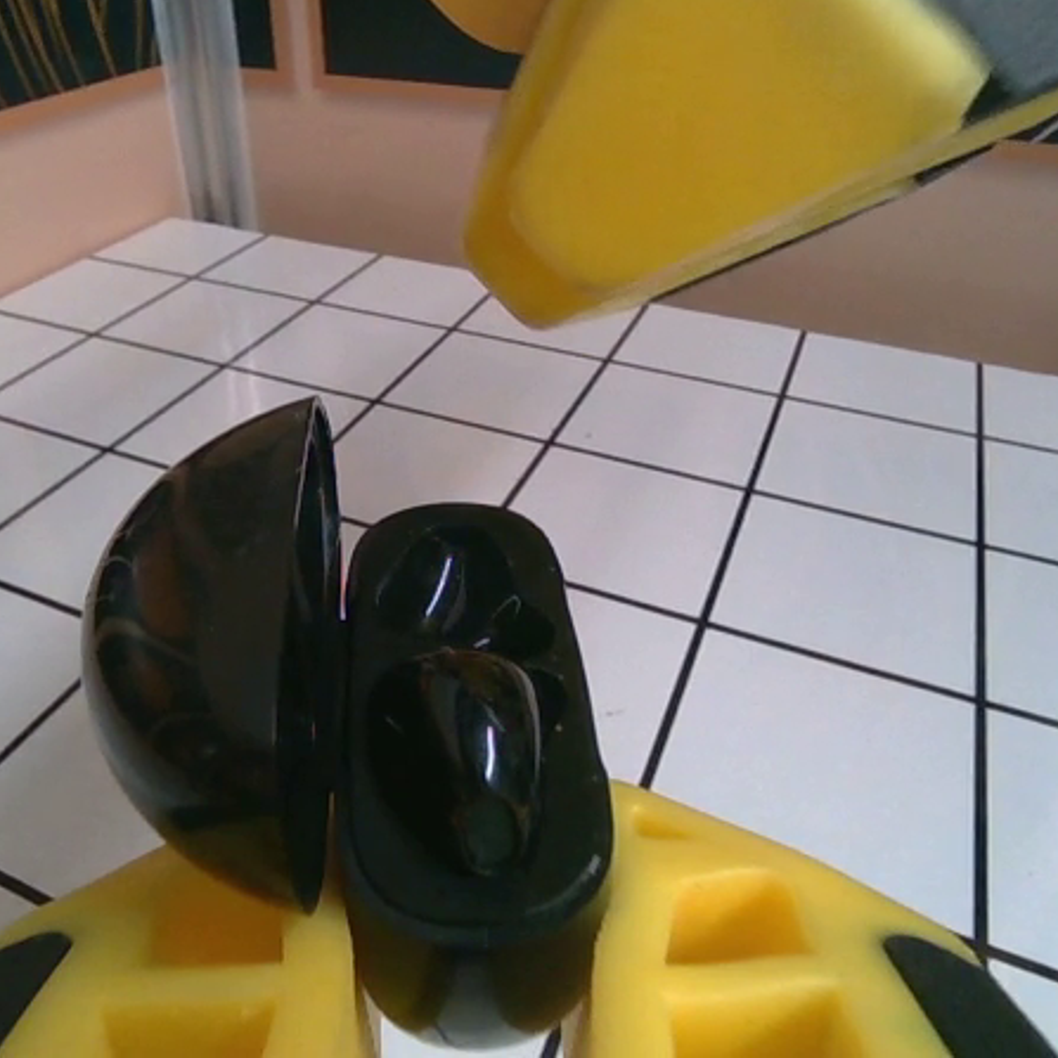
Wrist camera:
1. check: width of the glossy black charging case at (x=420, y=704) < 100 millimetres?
Yes.
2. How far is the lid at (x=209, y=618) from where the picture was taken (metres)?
It's roughly 0.067 metres from the lens.
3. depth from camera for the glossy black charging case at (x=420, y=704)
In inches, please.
About 2.6 inches from the camera.
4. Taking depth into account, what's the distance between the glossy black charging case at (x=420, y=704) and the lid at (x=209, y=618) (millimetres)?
It comes to 16 millimetres.
